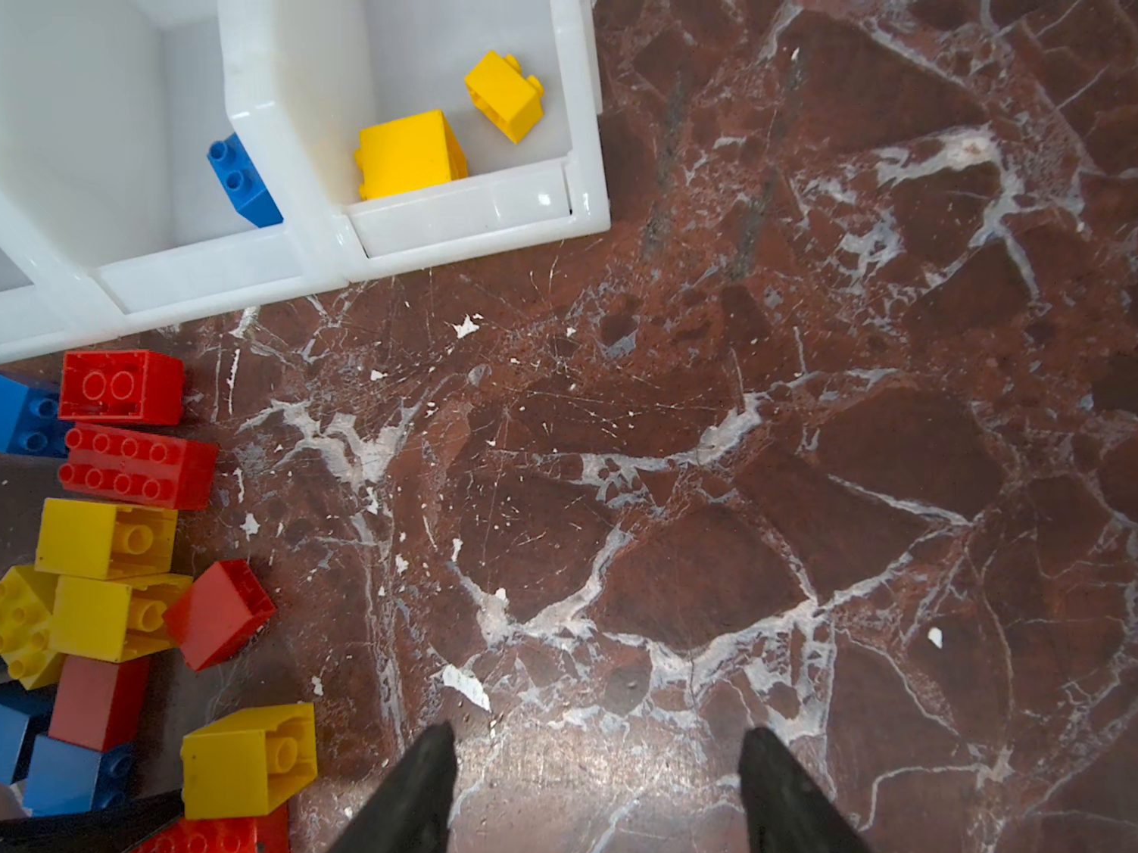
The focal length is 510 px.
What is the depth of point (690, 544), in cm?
22.7
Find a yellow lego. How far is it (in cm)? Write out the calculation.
Pixel: (409, 156)
Endpoints: (359, 166), (457, 142)
Span in the image = √((457 - 359)² + (166 - 142)²) = 101 px
Real span ≈ 4.4 cm
Distance from the camera = focal length · real span / span in the image = 510 · 4.4 / 101 = 22.2 cm
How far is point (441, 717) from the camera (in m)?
0.235
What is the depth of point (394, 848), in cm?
6.7
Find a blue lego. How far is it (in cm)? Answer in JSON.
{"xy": [6, 411], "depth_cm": 24.6}
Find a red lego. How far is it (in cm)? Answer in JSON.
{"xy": [122, 386], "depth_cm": 25.3}
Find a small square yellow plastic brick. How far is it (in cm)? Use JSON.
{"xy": [248, 758], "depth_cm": 21.8}
